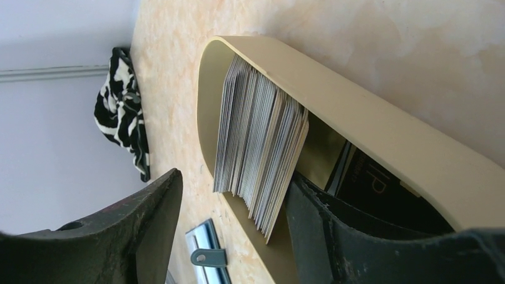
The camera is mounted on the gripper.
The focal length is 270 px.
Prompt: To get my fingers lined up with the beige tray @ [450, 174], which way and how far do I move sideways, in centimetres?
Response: 6.1 centimetres to the right

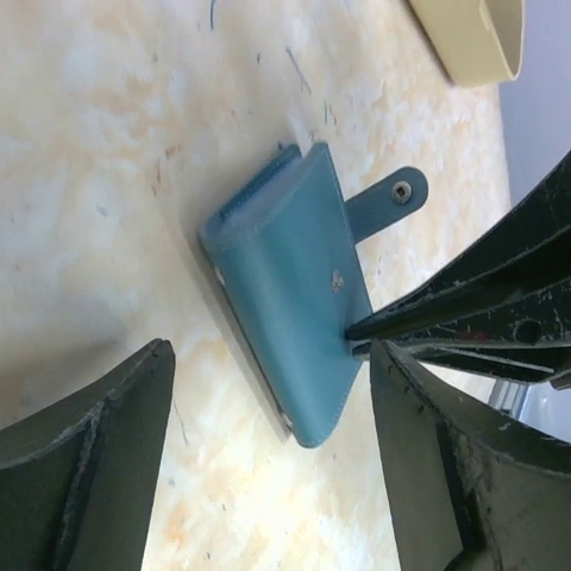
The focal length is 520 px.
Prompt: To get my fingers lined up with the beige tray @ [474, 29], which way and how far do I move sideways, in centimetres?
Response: 13.3 centimetres to the right

